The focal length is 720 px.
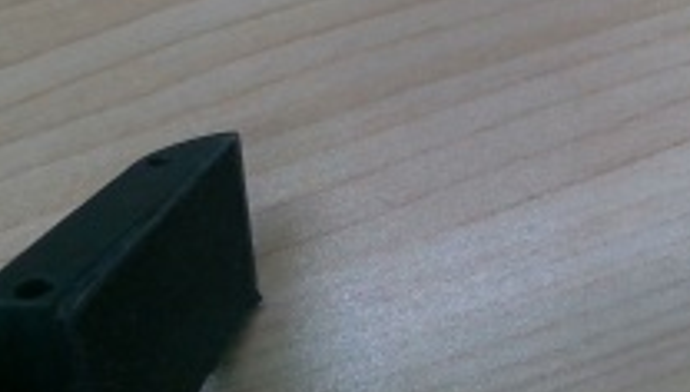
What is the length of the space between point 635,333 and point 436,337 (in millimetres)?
27

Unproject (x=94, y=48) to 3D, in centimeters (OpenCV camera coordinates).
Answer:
(-4.0, -2.5, 12.6)

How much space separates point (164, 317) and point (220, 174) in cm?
1.7

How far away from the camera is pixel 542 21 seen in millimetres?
114

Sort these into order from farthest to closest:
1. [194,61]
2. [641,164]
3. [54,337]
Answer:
[194,61], [641,164], [54,337]

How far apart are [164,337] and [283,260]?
0.111 feet

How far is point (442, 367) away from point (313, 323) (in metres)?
0.019

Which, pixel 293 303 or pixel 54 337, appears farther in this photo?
pixel 293 303

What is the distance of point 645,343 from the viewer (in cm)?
9.3

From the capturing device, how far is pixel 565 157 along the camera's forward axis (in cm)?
10.5

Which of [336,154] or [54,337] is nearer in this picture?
[54,337]

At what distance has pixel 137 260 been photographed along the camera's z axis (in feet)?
0.229

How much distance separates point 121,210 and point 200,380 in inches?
0.80

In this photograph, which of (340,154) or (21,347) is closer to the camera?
(21,347)

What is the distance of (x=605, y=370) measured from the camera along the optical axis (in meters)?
0.093

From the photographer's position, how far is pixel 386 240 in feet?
0.345

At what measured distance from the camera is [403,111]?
0.368 feet

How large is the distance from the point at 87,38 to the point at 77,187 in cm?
2.7

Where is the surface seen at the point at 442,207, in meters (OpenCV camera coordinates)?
(0.014, 0.002, 0.105)

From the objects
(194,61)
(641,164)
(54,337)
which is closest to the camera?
(54,337)

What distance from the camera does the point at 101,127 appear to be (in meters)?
0.120

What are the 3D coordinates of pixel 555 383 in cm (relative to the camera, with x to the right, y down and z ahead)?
(2.8, 2.5, 9.4)

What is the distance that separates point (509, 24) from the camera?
0.114m
